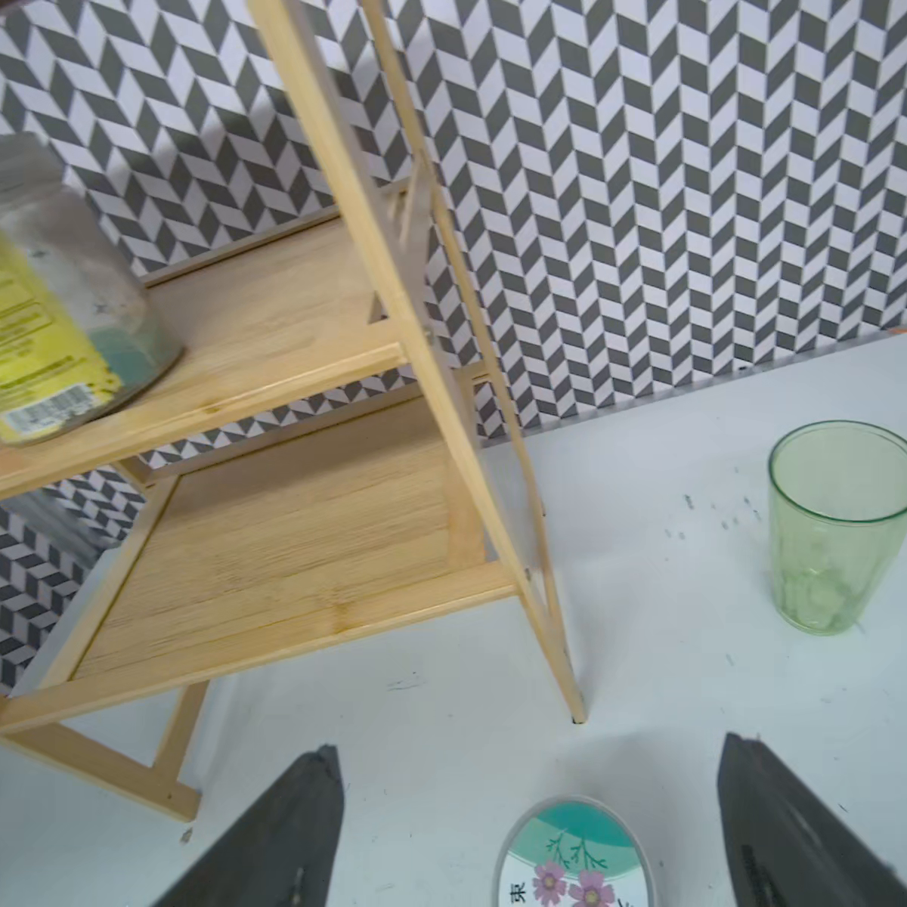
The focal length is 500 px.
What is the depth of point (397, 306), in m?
0.17
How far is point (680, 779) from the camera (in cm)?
33.7
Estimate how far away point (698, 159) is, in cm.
48.3
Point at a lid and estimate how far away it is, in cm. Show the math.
Location: (574, 860)
Endpoints: (500, 851), (642, 851)
Apparent span = 642 - 500 = 142 px
Actual span ≈ 7.2 cm
Distance from the camera = focal length · actual span / apparent span = 500 · 7.2 / 142 = 25.4 cm
